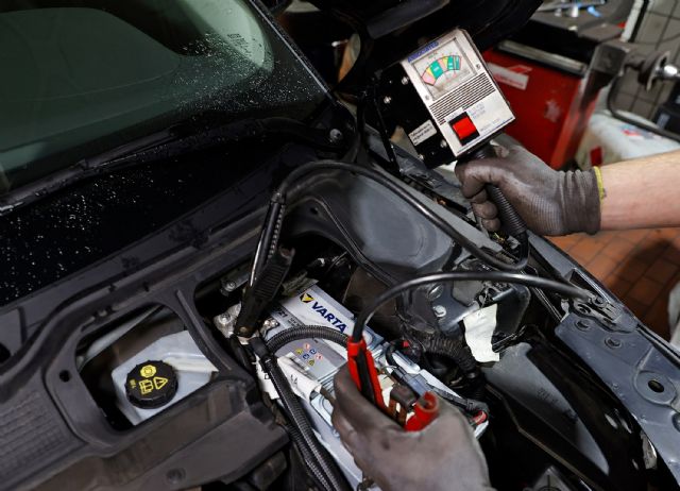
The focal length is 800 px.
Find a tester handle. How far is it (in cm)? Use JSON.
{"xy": [502, 200], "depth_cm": 94.0}
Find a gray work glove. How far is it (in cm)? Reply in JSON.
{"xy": [533, 192], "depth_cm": 97.7}
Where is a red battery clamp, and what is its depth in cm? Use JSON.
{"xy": [375, 390], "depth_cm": 67.0}
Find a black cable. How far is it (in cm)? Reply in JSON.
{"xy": [387, 184], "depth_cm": 77.9}
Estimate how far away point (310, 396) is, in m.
0.753
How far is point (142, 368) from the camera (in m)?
0.753
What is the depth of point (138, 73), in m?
0.847
